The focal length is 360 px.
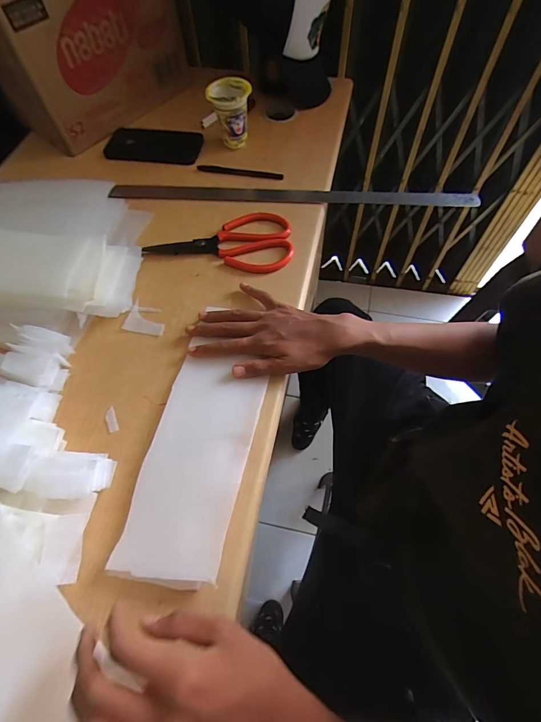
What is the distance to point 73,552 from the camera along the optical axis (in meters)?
0.330

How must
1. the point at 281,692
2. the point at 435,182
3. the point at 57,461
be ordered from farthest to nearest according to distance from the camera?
the point at 435,182
the point at 57,461
the point at 281,692

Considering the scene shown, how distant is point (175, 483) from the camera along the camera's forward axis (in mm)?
360

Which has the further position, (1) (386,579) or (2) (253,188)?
(2) (253,188)

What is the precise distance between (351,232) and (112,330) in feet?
3.383

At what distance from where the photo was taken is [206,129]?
0.641 m

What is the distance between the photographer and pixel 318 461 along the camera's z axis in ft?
3.644

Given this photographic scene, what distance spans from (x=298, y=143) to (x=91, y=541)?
67.7 centimetres

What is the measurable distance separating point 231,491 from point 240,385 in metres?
0.115

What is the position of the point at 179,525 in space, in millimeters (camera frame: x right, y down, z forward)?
(-86, 154, 341)

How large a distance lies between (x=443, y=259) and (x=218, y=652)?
1348 millimetres

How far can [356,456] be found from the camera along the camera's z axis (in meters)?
0.581

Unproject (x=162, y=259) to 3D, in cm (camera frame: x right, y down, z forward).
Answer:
(-15.3, -14.4, 51.1)

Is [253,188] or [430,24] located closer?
[253,188]

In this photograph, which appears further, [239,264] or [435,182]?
[435,182]

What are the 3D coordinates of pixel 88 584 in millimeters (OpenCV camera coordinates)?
(-164, 200, 325)

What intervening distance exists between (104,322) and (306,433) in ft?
2.393

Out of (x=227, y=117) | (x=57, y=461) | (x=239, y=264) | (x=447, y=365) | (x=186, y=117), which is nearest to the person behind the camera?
(x=57, y=461)

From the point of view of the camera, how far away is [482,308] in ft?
3.077

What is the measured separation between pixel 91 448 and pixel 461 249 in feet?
4.202

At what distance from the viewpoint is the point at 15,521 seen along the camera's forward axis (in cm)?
30.6

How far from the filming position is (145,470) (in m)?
0.363

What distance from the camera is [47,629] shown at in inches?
11.82
